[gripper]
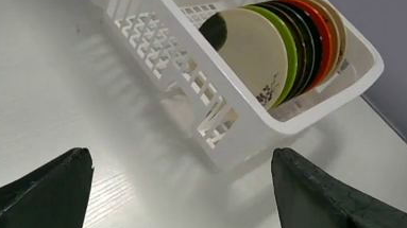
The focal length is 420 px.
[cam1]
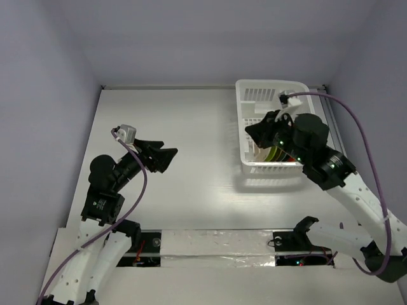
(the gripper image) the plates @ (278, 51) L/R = right
